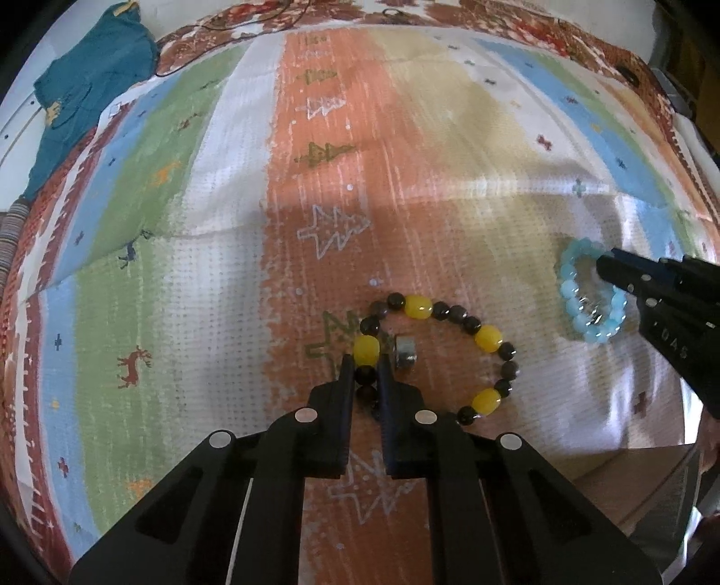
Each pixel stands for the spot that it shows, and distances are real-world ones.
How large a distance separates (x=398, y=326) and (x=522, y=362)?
0.230 feet

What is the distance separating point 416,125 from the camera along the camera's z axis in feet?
0.60

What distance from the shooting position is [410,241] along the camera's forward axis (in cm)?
14.9

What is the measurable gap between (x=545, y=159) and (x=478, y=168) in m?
0.07

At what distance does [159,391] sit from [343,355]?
10.8 cm

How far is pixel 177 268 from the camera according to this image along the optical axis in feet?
0.46

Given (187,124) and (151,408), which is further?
(187,124)

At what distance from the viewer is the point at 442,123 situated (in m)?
0.18

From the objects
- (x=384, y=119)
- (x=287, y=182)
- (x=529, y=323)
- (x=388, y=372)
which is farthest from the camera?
(x=384, y=119)

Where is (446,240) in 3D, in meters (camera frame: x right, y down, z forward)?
(0.046, -0.032, 0.149)

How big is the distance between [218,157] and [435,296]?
7.40 inches

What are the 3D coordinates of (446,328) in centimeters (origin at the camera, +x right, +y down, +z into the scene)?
(4.1, 1.6, 13.4)

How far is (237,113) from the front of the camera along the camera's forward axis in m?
0.19

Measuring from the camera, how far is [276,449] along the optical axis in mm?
63

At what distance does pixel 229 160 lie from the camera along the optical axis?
0.561 feet

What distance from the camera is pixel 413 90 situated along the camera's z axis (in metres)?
0.20

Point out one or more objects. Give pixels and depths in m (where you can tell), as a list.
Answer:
- yellow-and-dark beaded bracelet (485, 338)
- striped patterned cloth (202, 252): 0.143 m

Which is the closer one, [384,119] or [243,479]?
[243,479]
